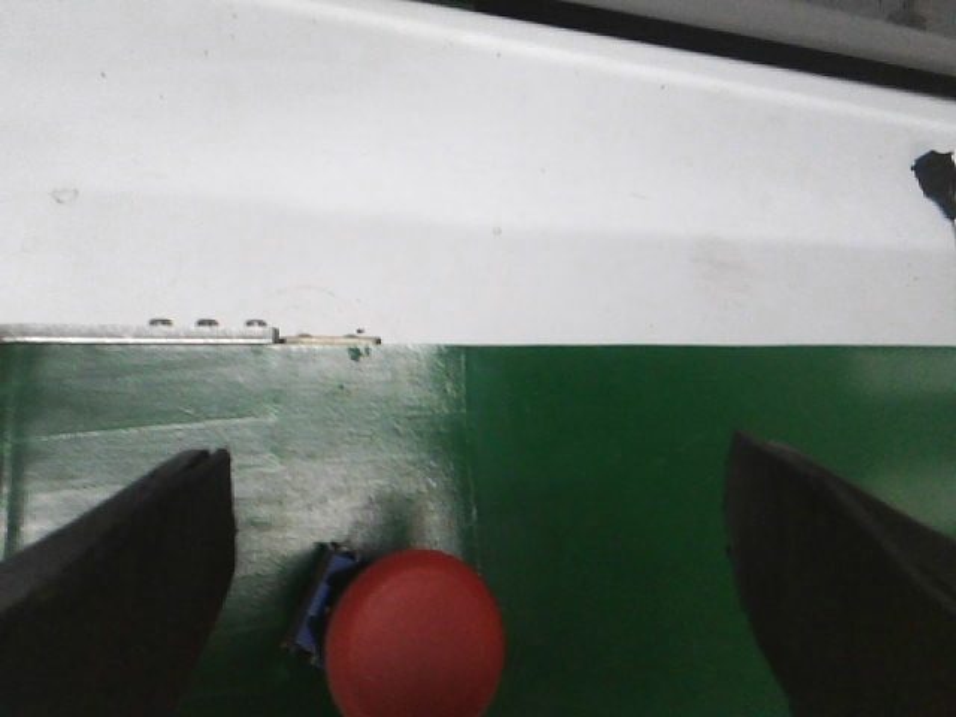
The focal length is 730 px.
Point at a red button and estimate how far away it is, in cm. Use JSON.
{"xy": [407, 641], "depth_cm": 16.4}
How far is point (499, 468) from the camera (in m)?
0.245
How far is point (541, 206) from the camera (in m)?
0.357
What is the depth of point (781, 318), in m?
0.384
